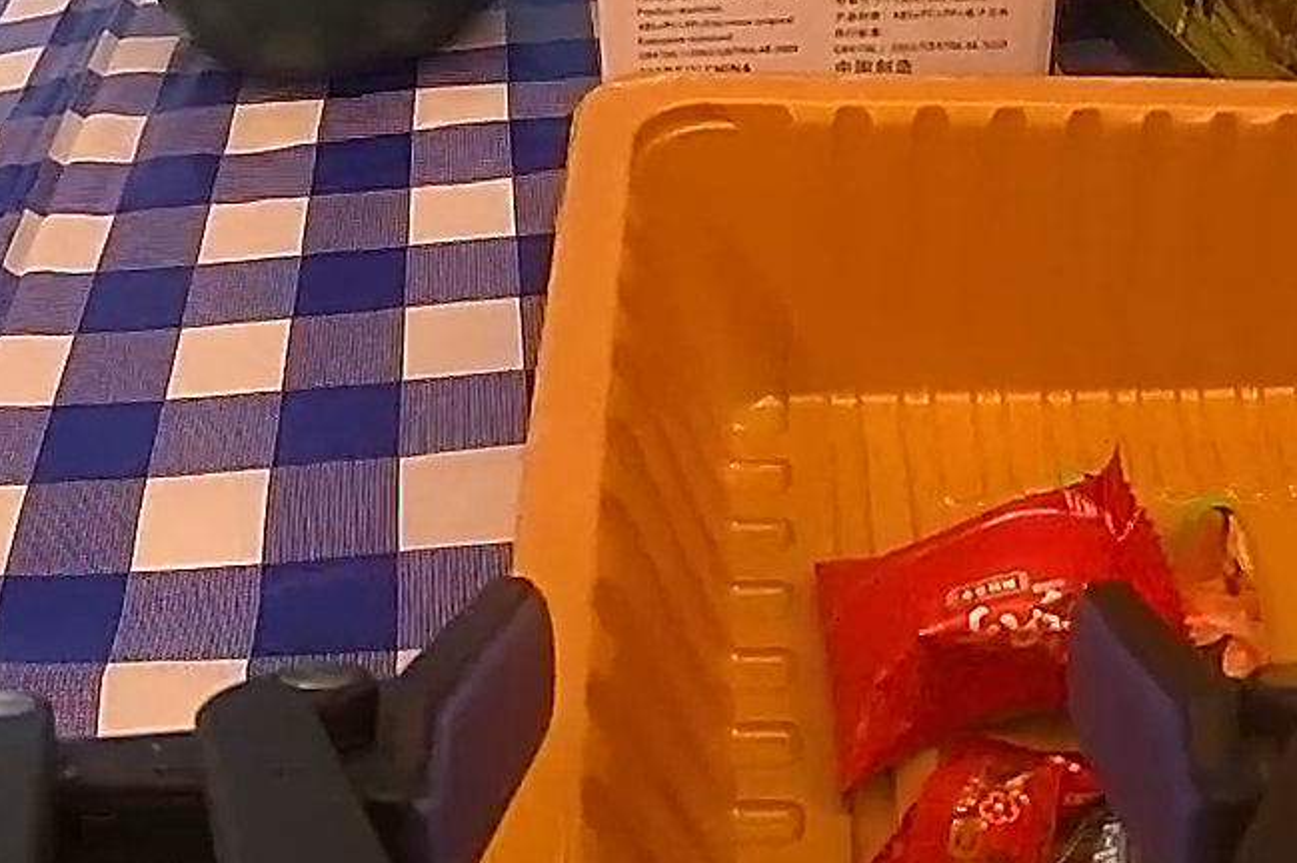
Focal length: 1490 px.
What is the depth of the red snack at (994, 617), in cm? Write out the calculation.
Physical size ≈ 5.9 cm
Edge pixels: (829, 677), (1164, 557)
Apparent size = sqrt((1164 - 829)^2 + (677 - 557)^2) = 356 px
Distance = focal length * physical size / apparent size = 1490 * 5.9 / 356 = 24.7 cm
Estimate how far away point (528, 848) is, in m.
0.162
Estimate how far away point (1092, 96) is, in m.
0.293
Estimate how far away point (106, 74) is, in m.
0.434
